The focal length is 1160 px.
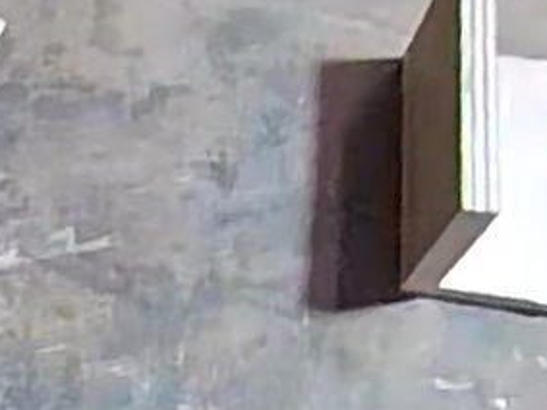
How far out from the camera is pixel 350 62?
0.68 m

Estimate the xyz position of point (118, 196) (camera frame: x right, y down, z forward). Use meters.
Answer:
(-0.085, -0.005, 0.635)

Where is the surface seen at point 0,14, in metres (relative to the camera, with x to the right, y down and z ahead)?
(-0.159, -0.111, 0.662)

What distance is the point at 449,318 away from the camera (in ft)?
2.08

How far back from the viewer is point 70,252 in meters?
0.62

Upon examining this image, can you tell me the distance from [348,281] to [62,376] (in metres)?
0.16

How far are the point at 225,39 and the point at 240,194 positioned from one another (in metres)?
0.10

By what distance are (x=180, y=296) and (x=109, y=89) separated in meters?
0.13

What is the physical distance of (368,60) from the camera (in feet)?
2.23

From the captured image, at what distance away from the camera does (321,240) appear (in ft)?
2.10

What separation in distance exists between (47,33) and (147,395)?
0.22 meters

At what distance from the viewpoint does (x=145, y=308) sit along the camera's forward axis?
61.3 centimetres

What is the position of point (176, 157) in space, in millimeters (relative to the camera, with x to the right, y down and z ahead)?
(-54, -26, 644)

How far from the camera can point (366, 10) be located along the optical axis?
692 millimetres

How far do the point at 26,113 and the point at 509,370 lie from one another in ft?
0.96

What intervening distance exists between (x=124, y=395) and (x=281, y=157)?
0.16 metres

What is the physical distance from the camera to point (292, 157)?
0.65 metres

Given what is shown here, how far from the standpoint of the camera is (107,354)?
60.0 cm
